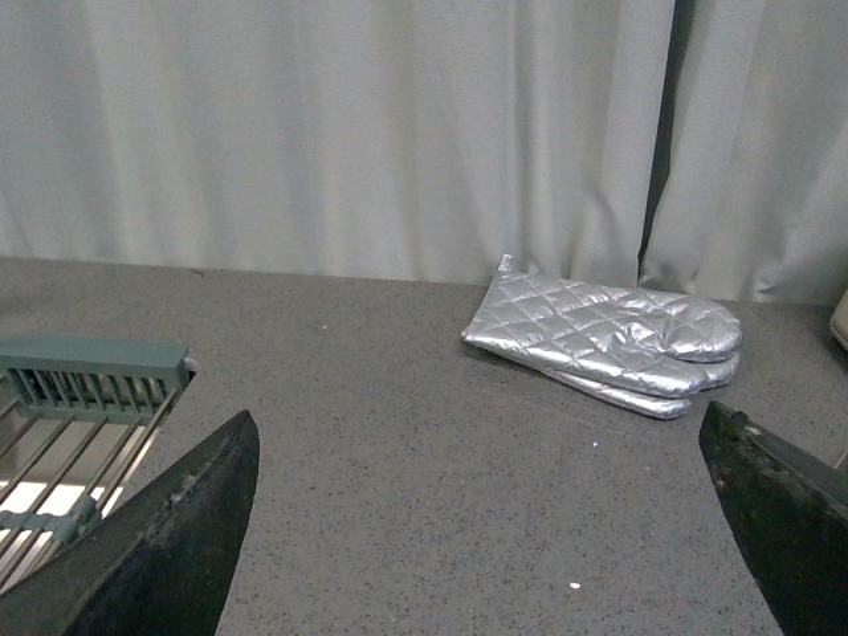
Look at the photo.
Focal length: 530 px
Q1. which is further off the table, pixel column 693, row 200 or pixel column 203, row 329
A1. pixel column 693, row 200

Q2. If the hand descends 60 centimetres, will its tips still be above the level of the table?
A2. no

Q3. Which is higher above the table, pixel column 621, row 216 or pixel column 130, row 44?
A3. pixel column 130, row 44

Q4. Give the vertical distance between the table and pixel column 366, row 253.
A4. about 3.4 centimetres

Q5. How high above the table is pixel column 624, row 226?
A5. about 9.3 centimetres

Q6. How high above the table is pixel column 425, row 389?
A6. about 0.0 centimetres

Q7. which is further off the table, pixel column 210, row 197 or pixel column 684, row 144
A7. pixel column 684, row 144

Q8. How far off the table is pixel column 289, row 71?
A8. about 23.3 centimetres

